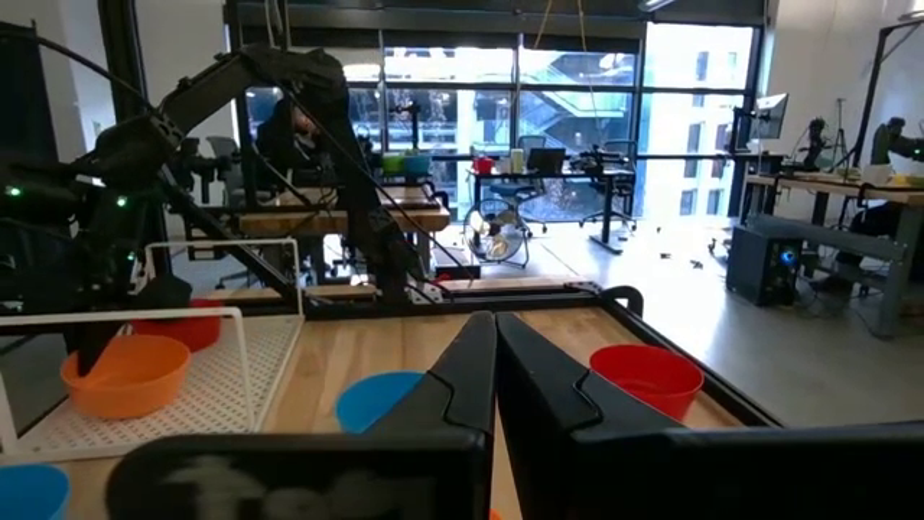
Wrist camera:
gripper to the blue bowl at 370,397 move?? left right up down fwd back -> Left by 10.3 cm, then down by 24.8 cm, then forward by 30.4 cm
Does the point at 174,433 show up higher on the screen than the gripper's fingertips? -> No
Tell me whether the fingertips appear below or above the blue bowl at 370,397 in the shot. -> Above
